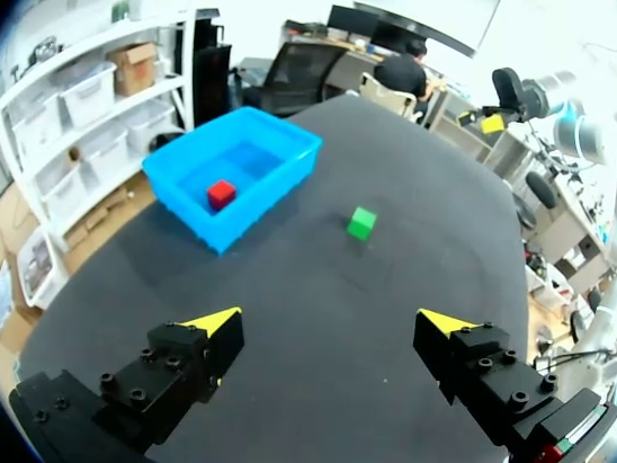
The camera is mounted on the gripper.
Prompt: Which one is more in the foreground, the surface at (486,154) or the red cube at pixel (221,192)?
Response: The red cube at pixel (221,192).

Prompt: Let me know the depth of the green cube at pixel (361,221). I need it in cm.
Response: 32.4cm.

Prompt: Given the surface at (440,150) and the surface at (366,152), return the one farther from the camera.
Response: The surface at (440,150).

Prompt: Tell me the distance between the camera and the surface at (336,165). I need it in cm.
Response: 44.5cm.

